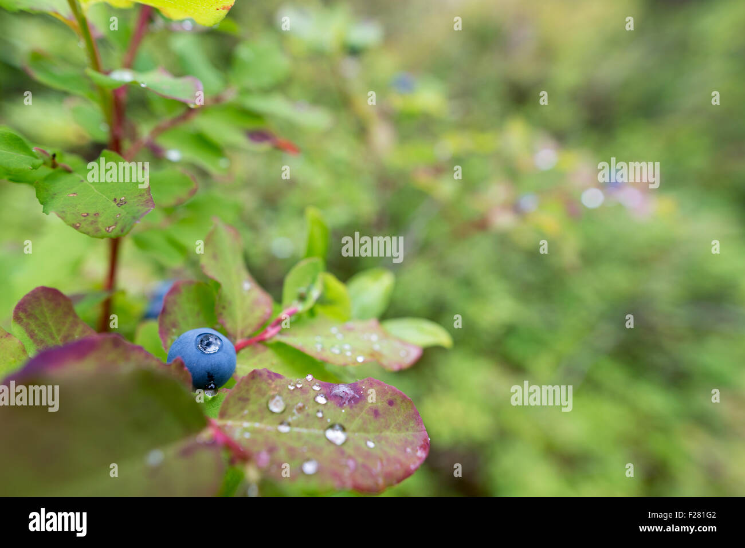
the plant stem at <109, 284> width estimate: 0.2 cm.
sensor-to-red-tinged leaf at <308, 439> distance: 4.7 cm.
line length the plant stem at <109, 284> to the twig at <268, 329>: 4.0 cm.
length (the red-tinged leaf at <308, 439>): 2.3 cm.
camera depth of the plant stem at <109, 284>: 8.6 cm.
